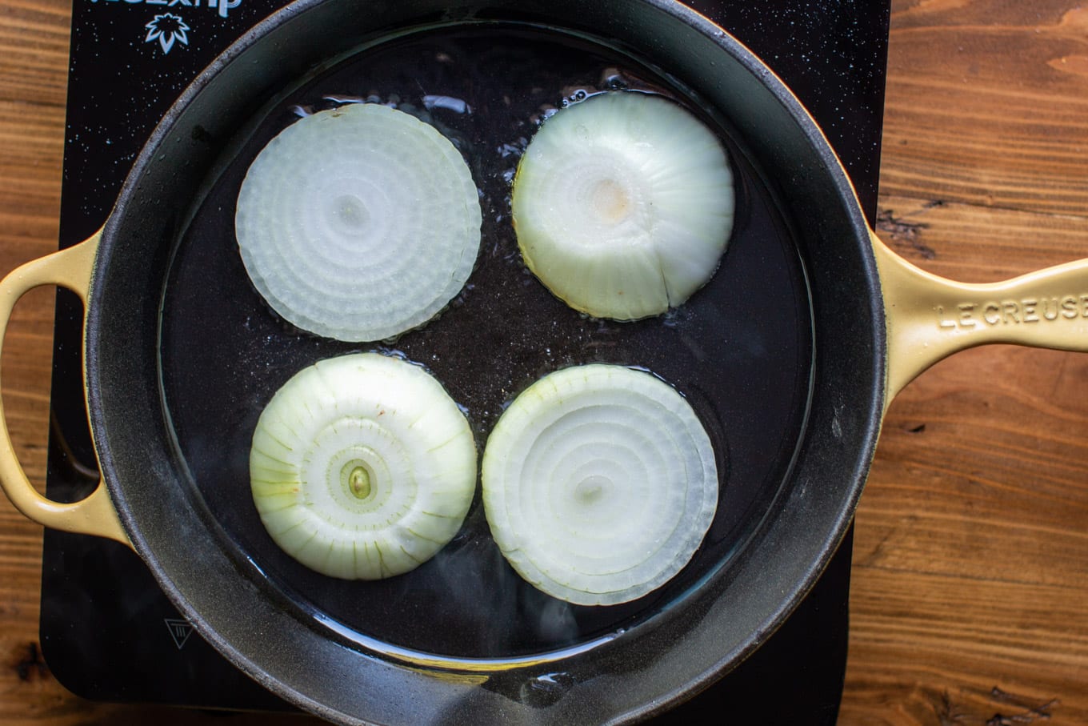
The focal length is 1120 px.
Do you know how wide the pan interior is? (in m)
0.223
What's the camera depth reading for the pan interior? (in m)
0.380
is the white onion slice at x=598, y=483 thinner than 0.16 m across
yes
